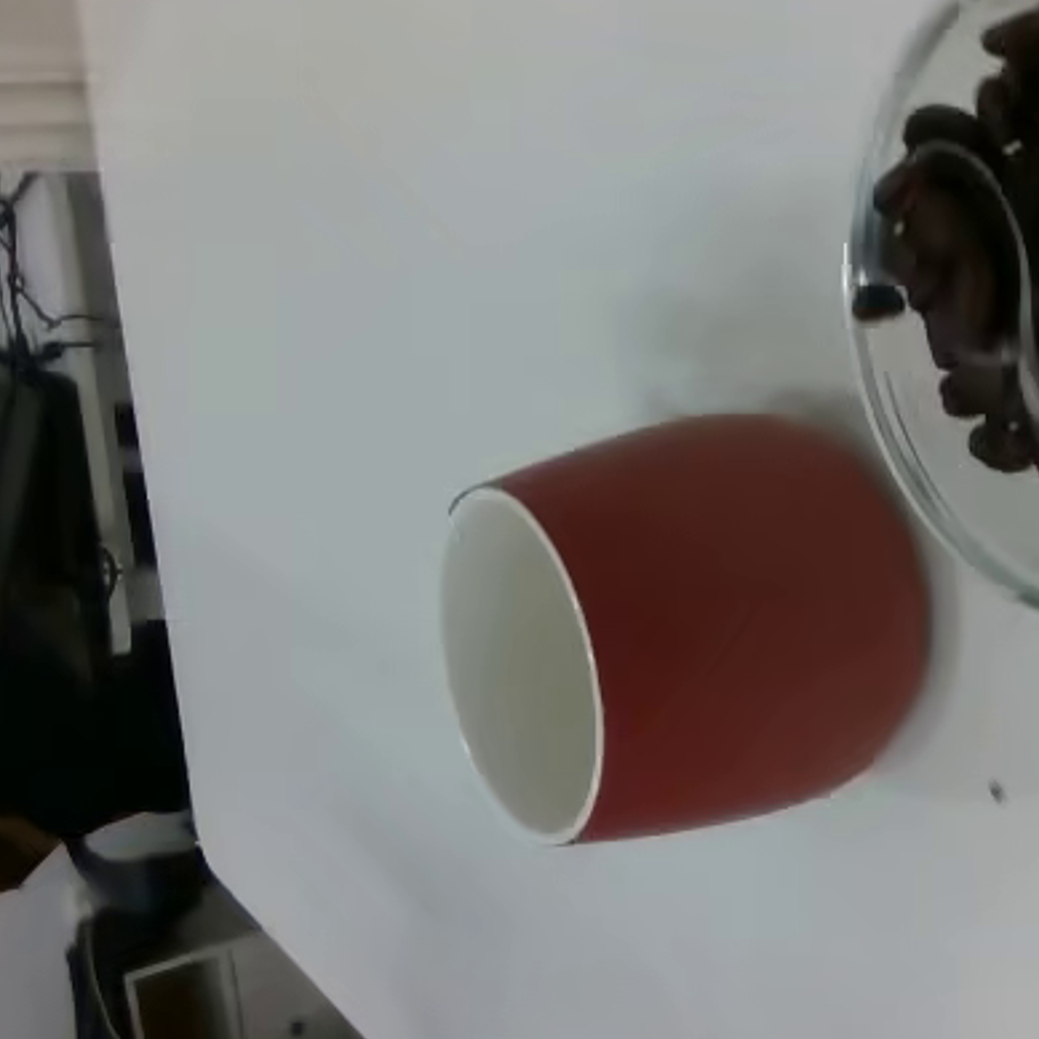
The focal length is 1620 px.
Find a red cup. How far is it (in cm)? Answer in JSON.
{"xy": [685, 602], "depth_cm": 32.6}
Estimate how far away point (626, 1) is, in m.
0.422
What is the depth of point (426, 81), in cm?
52.7
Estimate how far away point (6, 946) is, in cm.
327.4
